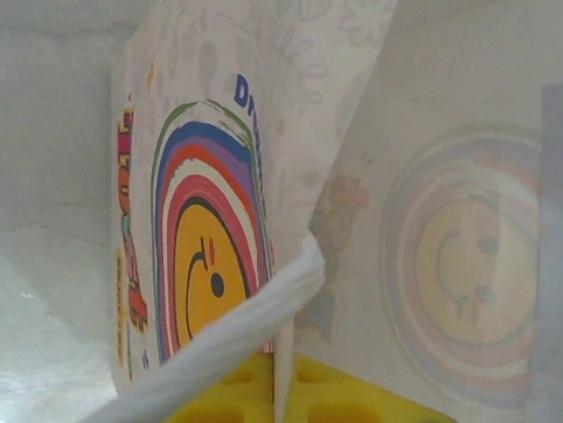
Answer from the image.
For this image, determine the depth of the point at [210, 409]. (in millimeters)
The point at [210, 409] appears at a camera distance of 70 millimeters.
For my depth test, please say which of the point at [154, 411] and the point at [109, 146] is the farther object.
Between the point at [154, 411] and the point at [109, 146], the greater distance from the camera belongs to the point at [109, 146].
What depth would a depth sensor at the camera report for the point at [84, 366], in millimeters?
The point at [84, 366] appears at a camera distance of 301 millimeters.
